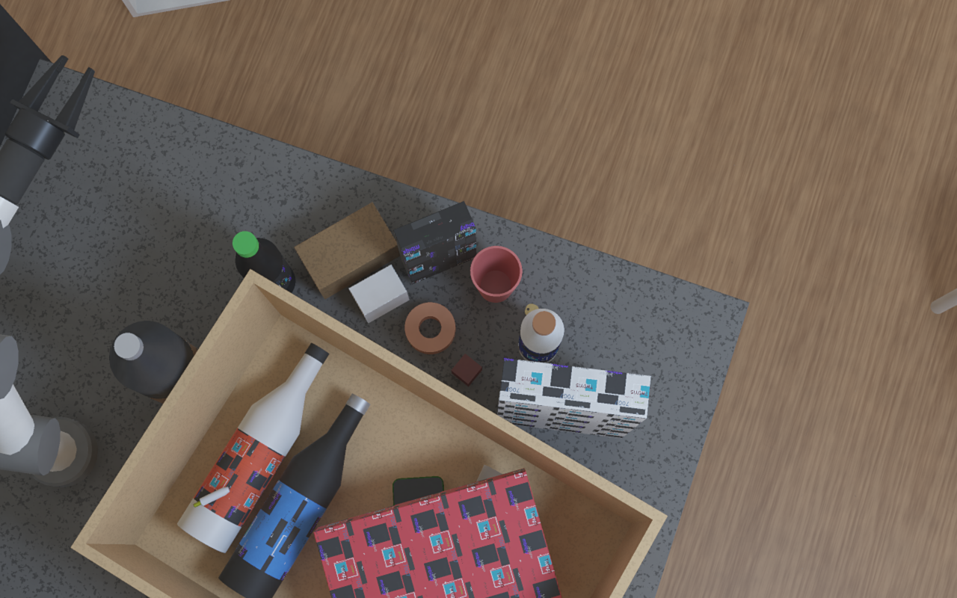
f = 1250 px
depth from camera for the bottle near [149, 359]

Approx. 4.9 feet.

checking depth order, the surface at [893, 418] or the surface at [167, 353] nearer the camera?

The surface at [167, 353].

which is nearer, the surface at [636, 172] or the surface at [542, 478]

The surface at [542, 478].

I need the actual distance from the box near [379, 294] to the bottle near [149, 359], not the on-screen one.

Approx. 1.2 feet.

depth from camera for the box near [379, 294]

Approx. 5.7 feet.

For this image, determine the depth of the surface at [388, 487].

Approx. 5.7 feet.

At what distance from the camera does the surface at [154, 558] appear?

Approx. 5.6 feet.

